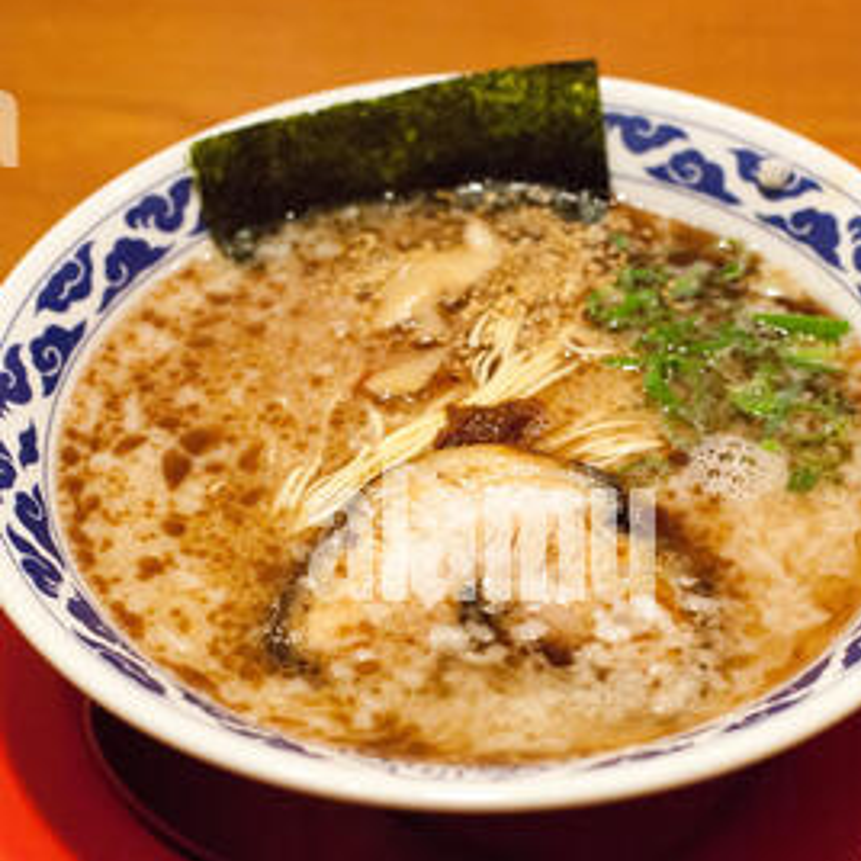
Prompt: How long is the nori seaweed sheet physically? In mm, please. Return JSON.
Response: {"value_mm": 98}

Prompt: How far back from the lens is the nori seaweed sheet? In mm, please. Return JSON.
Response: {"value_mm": 571}

